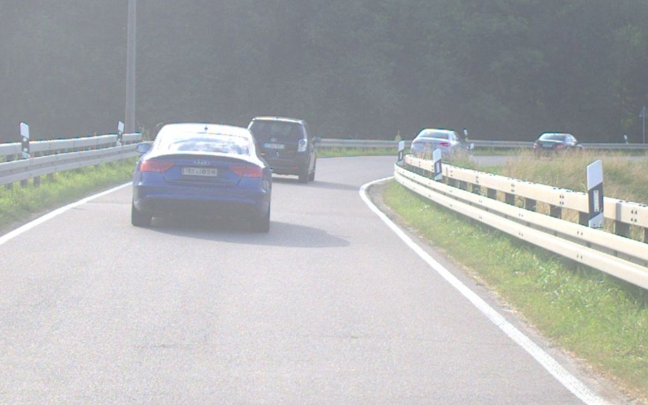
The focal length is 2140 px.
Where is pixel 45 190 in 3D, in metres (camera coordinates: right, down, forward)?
(-4.04, -0.17, 30.90)

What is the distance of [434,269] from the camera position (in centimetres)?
2074

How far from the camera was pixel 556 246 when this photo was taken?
2187 centimetres

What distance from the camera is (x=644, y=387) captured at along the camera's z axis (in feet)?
39.9

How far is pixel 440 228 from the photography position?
28348 millimetres

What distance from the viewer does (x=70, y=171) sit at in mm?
37153

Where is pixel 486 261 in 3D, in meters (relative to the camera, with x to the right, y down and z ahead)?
(1.69, 0.61, 22.39)

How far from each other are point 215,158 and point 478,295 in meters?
9.22

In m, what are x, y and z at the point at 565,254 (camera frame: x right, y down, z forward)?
(2.34, 0.50, 20.75)

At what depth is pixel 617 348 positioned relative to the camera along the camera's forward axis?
13.7 m

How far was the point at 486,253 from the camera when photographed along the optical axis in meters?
23.2

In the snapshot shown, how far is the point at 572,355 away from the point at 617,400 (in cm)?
224

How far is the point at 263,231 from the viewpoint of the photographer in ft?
83.4

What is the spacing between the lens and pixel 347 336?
14.5 meters
